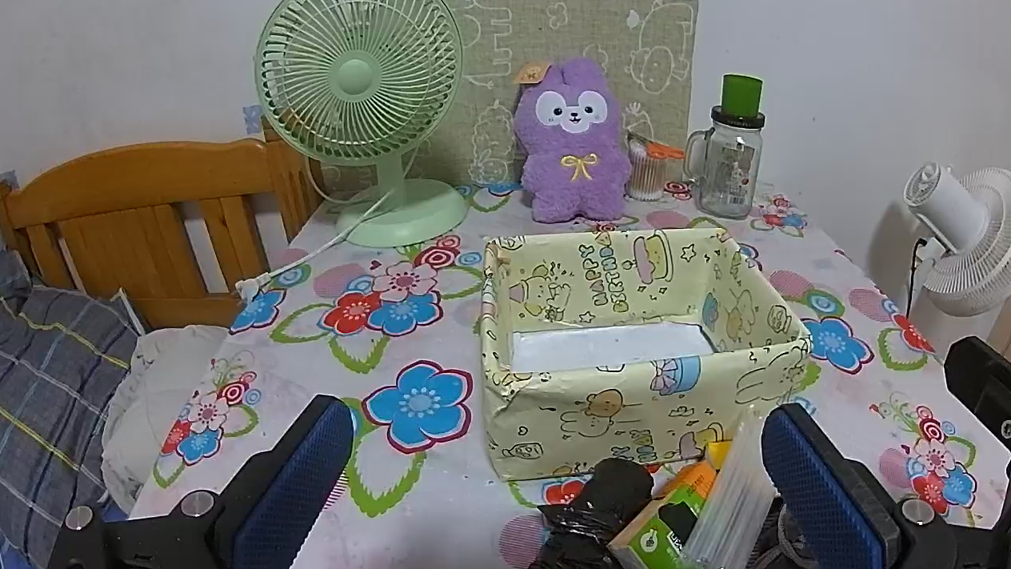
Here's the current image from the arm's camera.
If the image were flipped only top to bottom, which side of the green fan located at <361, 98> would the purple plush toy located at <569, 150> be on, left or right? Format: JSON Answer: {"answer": "right"}
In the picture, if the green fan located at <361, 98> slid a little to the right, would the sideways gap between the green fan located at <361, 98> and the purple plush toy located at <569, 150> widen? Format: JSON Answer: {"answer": "no"}
